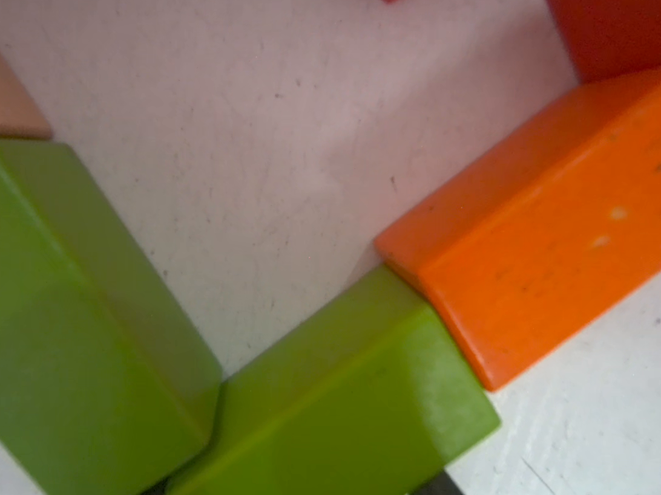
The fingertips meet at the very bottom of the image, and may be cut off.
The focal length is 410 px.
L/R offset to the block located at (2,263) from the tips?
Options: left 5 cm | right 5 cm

left 5 cm

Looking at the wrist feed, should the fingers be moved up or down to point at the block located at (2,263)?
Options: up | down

up

